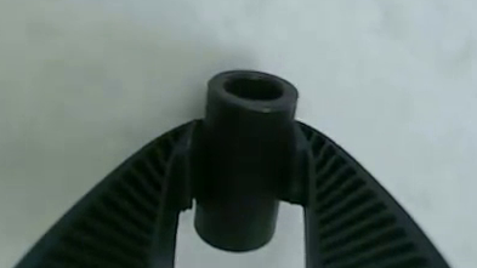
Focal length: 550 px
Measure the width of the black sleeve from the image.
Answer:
The width across the black sleeve works out to 2.4 cm.
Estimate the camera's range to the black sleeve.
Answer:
In camera coordinates, the black sleeve has a depth of 10.9 cm.
